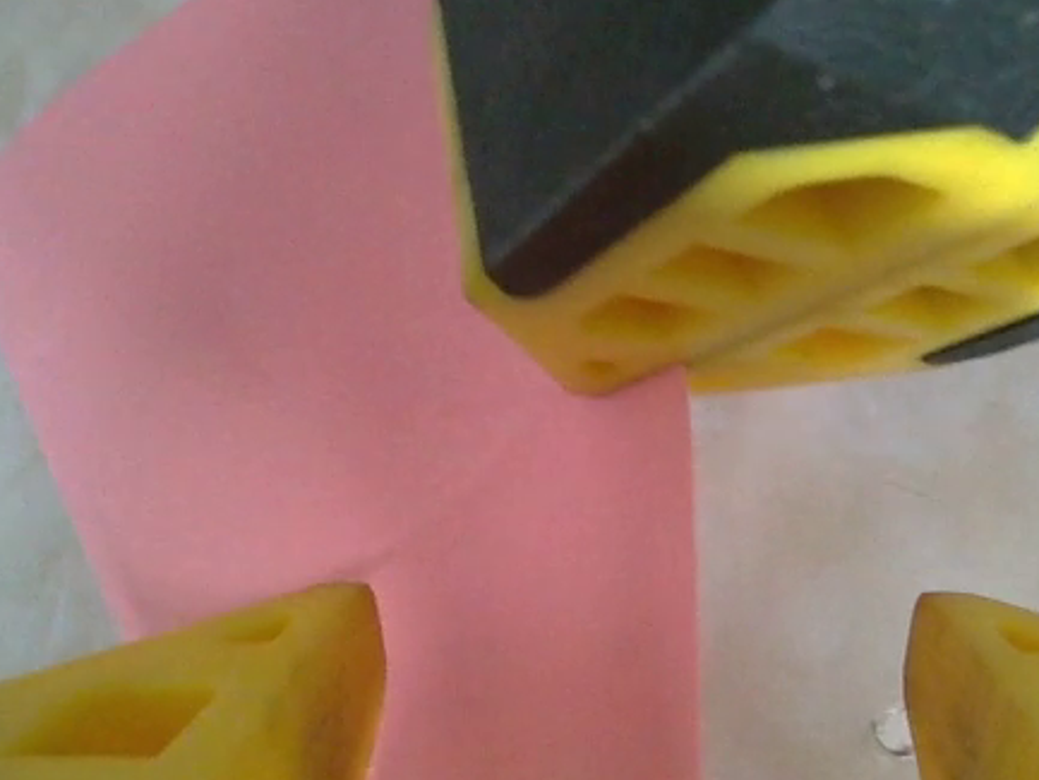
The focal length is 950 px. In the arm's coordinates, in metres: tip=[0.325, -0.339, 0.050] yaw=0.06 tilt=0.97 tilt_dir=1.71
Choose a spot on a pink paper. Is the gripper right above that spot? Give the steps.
Pink paper: at (212, 260)
Spot straight below the gripper: (672, 680)
Offset right in the picture ≈ -0.076 m
Offset up in the picture ≈ 0.065 m
Picture right, in the arm's axes = (cos(yaw), sin(yaw)) = (cos(0.06), sin(0.06)) = (0.998, 0.060)
Picture up, in the arm's axes = (-sin(yaw), cos(yaw)) = (-0.060, 0.998)
Move = offset right × picture right + offset up × picture up = -0.076 × (0.998, 0.060) + 0.065 × (-0.060, 0.998) = (-0.080, 0.060) m
Goal = tip + move = (0.325, -0.339) + (-0.080, 0.060) = (0.245, -0.279) m
Distance to move = √((-0.080)² + 0.060²) = 0.100 m
Lined up (within 0.02 m)? 0.100 ≥ 0.02, so no
